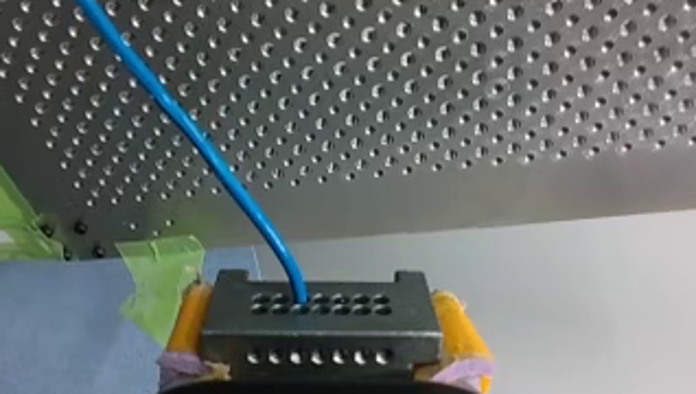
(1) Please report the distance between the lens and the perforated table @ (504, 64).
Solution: Around 39.4 cm
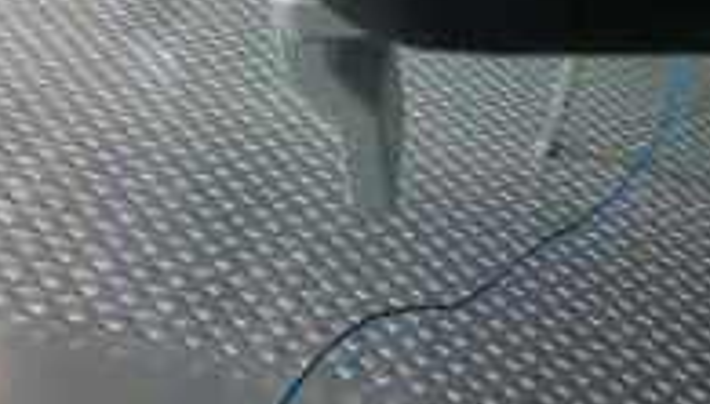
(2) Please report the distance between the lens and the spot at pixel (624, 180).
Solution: Around 76.8 cm
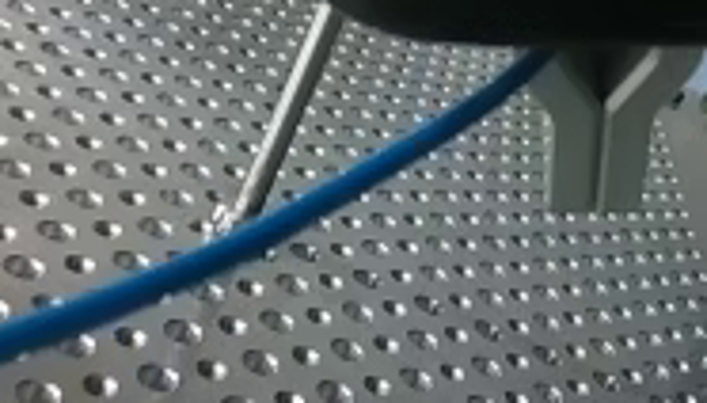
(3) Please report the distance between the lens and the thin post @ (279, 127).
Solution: Around 32.6 cm
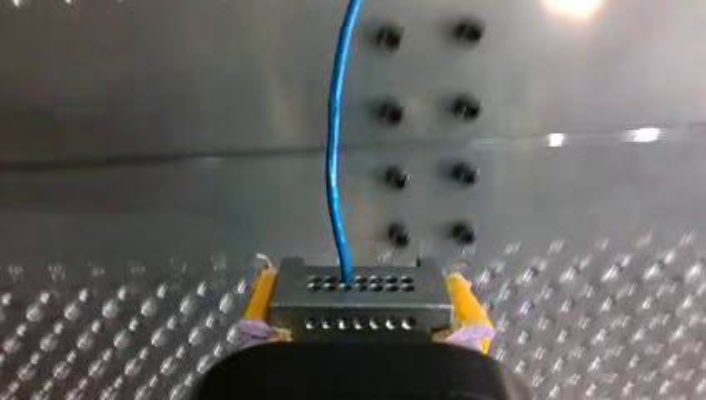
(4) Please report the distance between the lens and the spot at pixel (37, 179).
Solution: Around 22.3 cm
